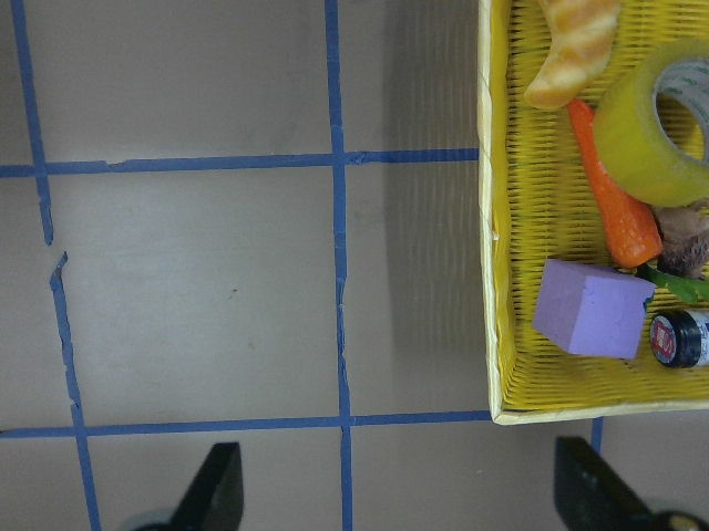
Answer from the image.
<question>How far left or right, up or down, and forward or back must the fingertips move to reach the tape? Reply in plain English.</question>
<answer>Should be 18.2 centimeters right, 11.0 centimeters up and 20.4 centimeters forward.</answer>
